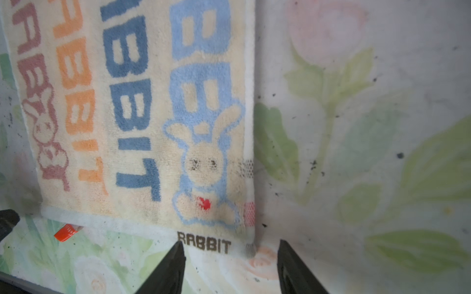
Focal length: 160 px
Question: If the camera rolled a half turn around its lens axis, which side of the image would the orange tag seen at (x=67, y=231) be on, right or left?
Answer: right

Question: If the orange tag seen at (x=67, y=231) were moved to the opposite side of the gripper, would it then be to the right of the gripper from the camera's view?
Answer: yes

